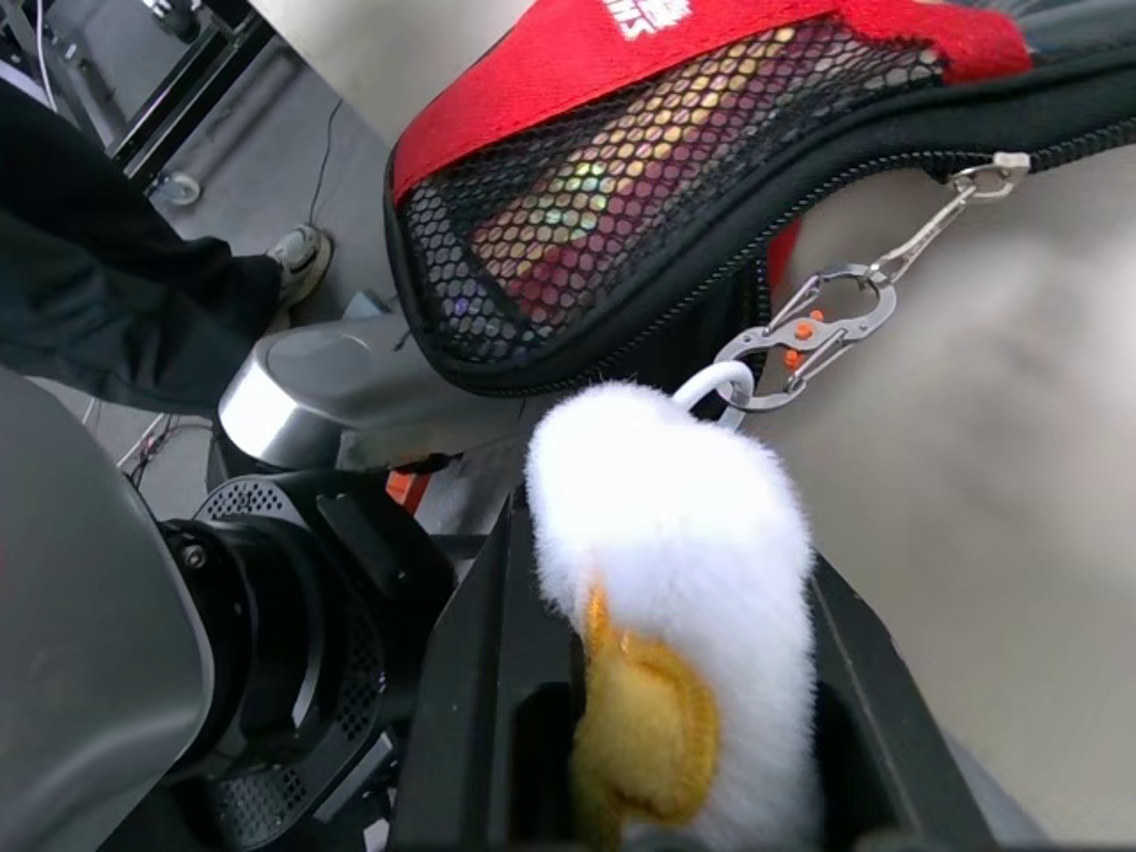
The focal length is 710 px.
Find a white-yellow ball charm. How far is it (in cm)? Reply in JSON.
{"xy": [684, 531], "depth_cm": 6.5}
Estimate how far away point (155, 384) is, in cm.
86.9
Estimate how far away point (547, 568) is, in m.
0.070
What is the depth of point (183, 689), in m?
0.131
